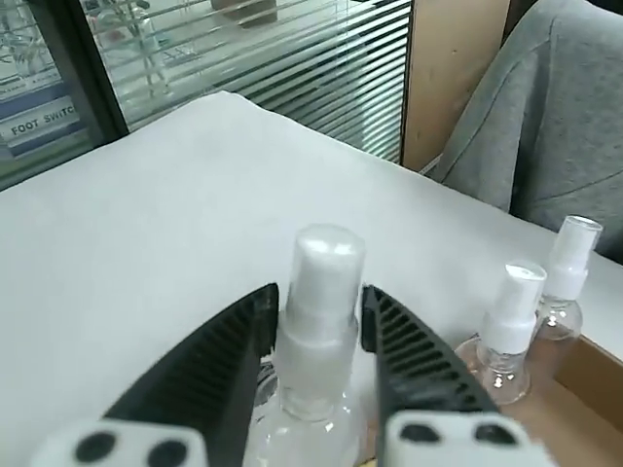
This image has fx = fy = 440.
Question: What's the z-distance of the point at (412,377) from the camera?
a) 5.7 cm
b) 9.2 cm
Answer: b)

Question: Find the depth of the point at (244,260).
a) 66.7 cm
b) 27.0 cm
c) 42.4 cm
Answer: c)

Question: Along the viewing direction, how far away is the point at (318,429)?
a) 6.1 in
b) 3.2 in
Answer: a)

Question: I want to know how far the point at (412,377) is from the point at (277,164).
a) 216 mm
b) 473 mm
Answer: b)

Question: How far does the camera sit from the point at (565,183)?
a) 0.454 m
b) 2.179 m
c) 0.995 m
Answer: a)

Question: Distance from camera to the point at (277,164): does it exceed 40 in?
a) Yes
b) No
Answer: b)

